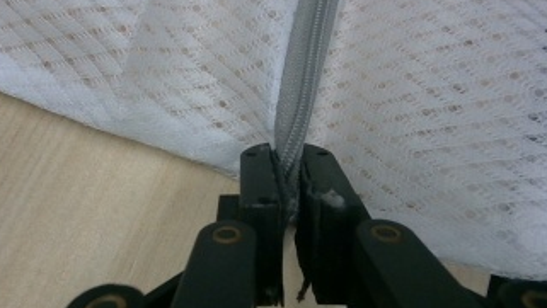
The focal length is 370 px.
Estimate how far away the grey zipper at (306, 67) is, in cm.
11.3
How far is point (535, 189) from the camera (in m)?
0.125
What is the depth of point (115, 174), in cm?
11.8
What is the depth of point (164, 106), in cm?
12.3
